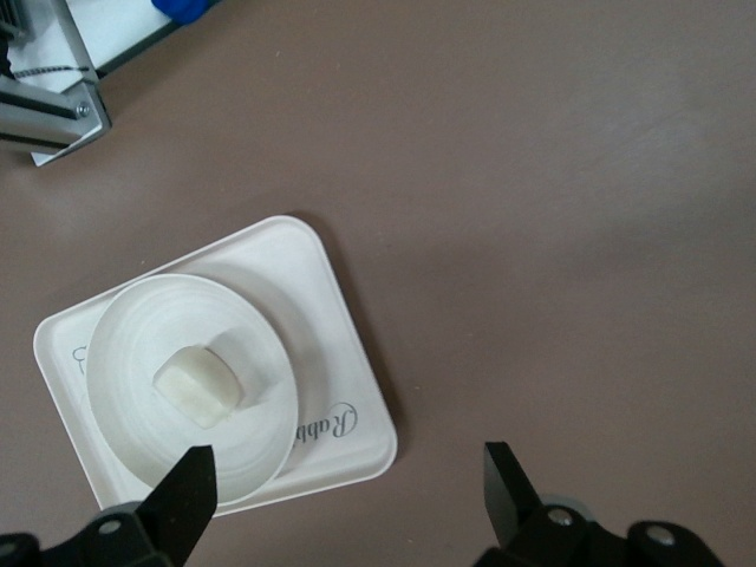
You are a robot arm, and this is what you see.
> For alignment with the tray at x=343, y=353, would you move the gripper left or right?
left
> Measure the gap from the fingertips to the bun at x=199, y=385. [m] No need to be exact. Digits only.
0.22
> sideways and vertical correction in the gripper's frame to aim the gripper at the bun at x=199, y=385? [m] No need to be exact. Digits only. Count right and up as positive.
-0.13, -0.04
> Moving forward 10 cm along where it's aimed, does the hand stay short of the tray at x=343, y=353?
yes
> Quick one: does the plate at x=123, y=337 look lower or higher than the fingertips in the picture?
higher
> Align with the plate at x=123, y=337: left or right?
left
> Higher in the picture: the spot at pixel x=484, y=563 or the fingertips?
the fingertips
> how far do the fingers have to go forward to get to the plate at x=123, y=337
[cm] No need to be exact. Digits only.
23
